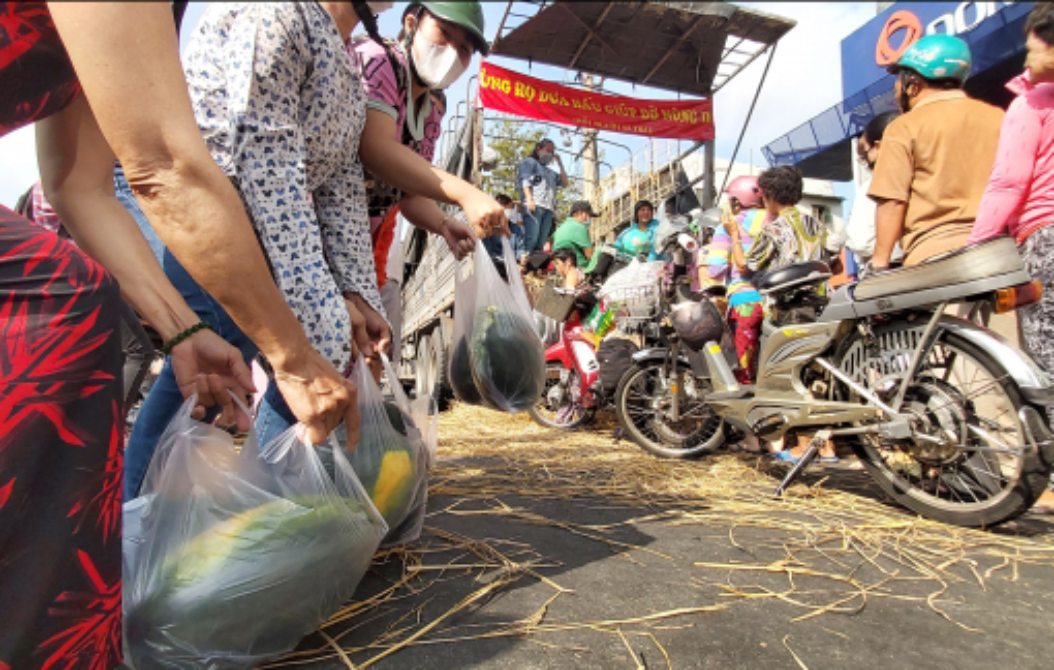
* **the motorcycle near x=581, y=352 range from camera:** 3.70 m
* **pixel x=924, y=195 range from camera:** 2.15 m
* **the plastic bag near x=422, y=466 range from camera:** 1.48 m
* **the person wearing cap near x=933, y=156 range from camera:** 2.13 m
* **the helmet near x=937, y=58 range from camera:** 2.17 m
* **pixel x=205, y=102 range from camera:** 1.15 m
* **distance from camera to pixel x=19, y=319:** 0.81 m
